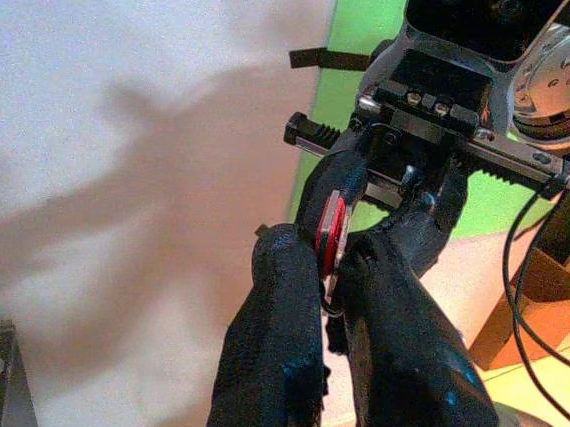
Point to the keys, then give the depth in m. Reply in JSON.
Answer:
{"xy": [332, 239], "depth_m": 0.094}

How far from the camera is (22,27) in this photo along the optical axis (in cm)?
30.4

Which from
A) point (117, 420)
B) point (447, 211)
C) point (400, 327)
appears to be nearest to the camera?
point (400, 327)

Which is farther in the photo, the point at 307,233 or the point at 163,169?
the point at 163,169

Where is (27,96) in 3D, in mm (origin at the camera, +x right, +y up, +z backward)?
(-209, 95, -331)

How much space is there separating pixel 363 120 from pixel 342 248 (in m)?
0.073

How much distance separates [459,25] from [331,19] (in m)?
0.287

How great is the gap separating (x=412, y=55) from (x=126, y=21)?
0.873ft

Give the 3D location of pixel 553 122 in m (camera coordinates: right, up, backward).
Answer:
(0.176, 0.060, -0.260)

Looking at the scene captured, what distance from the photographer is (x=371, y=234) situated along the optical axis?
3.61 inches

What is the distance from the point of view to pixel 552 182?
0.132m

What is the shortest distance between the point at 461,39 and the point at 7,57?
0.325 metres

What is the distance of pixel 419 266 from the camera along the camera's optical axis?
12.2 centimetres

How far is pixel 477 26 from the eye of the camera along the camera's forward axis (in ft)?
0.468

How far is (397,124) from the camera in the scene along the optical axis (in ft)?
0.486

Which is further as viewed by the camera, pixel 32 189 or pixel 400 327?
pixel 32 189

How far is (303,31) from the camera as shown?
1.310 ft

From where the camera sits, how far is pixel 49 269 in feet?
1.392
